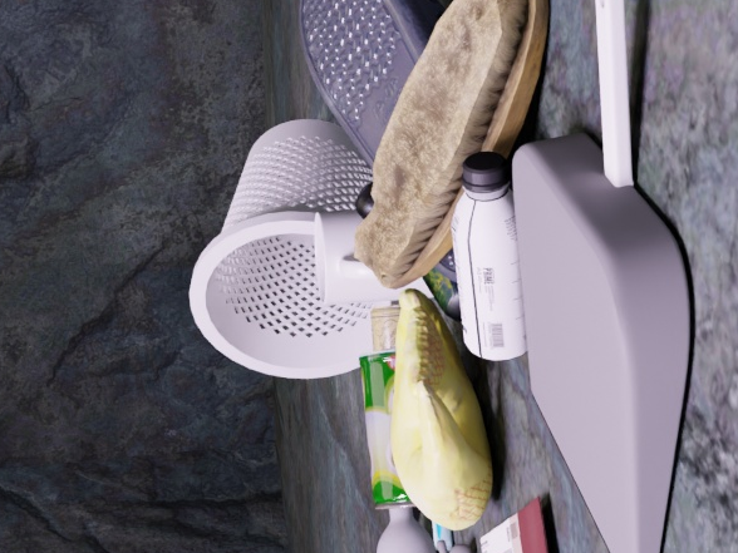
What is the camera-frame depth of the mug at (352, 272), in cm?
89.0
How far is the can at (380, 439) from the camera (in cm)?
88.2
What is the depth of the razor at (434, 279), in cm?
80.6
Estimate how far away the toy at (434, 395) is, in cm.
77.2
